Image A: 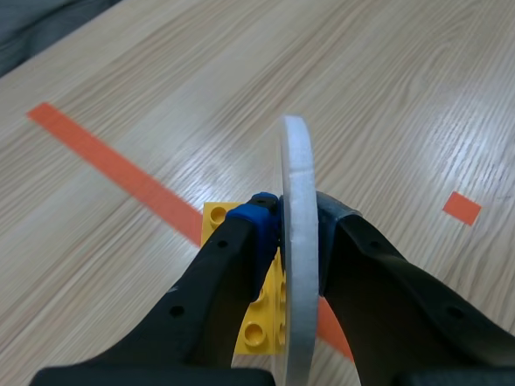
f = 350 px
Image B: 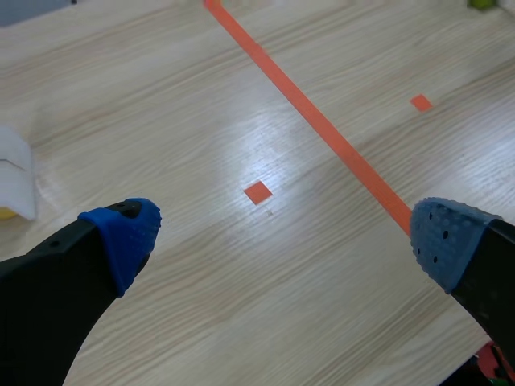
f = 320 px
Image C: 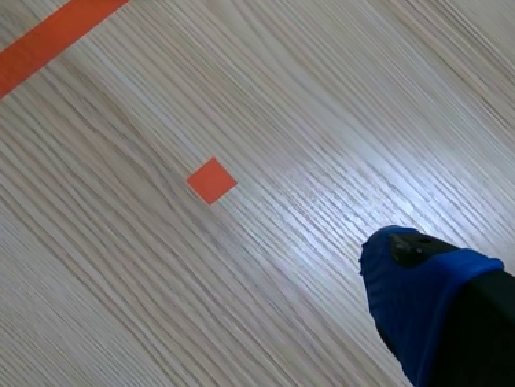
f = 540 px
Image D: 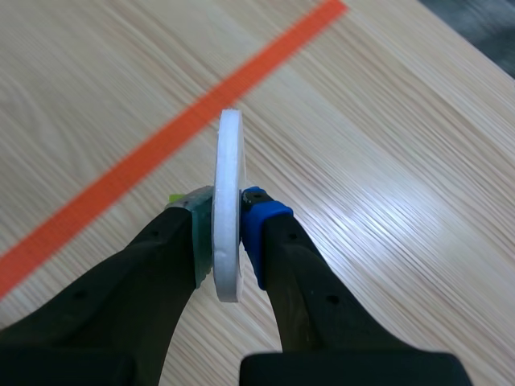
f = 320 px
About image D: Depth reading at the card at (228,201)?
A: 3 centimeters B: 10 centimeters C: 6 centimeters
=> B
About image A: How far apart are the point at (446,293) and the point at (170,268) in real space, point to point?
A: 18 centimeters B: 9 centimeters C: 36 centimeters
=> A
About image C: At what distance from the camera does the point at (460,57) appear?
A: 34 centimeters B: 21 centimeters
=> A
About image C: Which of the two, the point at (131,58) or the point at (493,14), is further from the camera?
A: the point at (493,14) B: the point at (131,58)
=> A
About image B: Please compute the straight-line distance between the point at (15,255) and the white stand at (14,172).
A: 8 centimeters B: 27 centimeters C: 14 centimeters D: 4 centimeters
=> A
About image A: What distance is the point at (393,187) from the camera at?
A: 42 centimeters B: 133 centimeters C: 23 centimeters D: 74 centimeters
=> C
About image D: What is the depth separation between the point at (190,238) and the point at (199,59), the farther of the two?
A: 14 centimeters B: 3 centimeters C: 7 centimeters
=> A
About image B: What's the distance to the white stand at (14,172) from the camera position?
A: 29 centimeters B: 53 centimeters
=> A
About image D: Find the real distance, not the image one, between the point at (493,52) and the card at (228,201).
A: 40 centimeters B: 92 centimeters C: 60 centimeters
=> A
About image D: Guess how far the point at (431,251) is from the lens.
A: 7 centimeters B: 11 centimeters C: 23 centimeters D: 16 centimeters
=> C
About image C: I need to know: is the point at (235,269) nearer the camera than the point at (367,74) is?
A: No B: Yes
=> B
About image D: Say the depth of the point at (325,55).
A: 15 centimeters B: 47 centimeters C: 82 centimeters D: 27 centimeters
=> D
